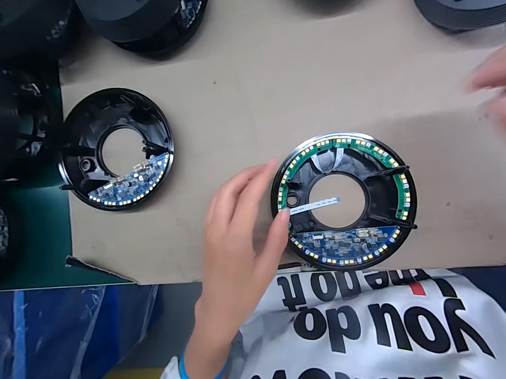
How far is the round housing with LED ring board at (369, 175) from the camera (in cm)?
21.8
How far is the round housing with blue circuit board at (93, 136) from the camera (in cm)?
24.2
